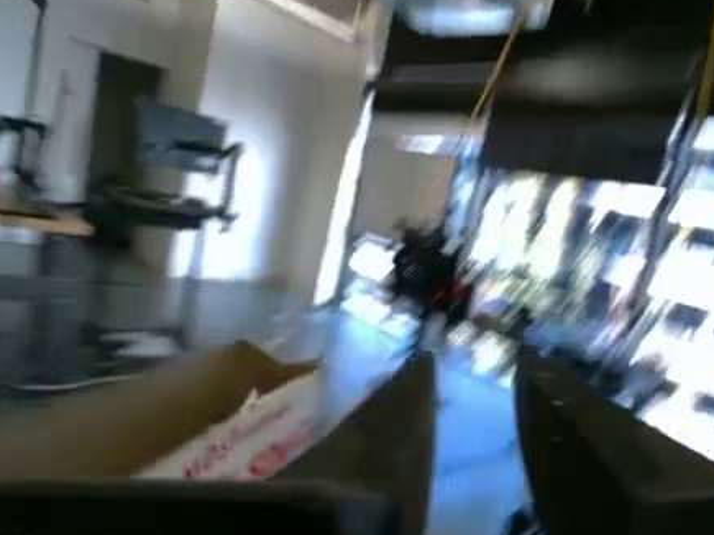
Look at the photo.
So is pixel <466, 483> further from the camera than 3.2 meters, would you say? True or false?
False

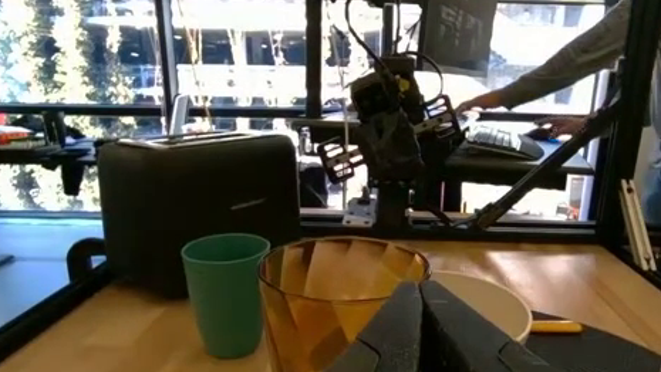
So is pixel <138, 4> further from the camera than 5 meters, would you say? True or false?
False

